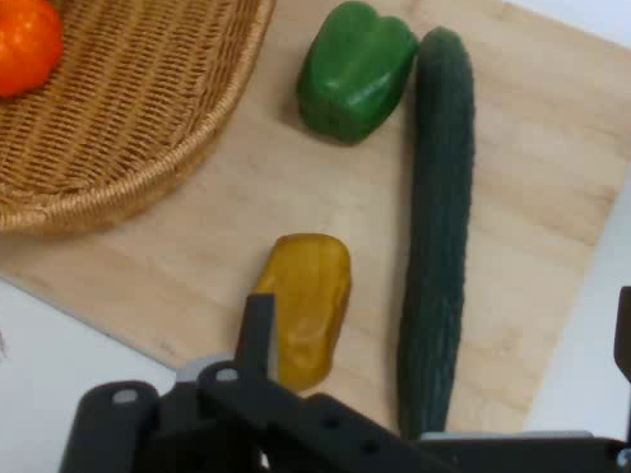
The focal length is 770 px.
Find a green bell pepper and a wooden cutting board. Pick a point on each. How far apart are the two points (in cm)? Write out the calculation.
Green bell pepper: pixel (357, 66), depth ~ 48.8 cm
Wooden cutting board: pixel (161, 282), depth ~ 48.0 cm
Offset in the image plane ~ 18.3 cm
Depth offset = 48.8 - 48.0 = 0.8 cm
Straight-line distance = sqrt(offset in the image plane**2 + depth offset**2) = sqrt(18.3**2 + 0.8**2) = 18.3 cm
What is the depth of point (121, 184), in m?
0.43
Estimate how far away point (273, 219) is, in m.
0.50
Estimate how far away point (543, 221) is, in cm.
50.5
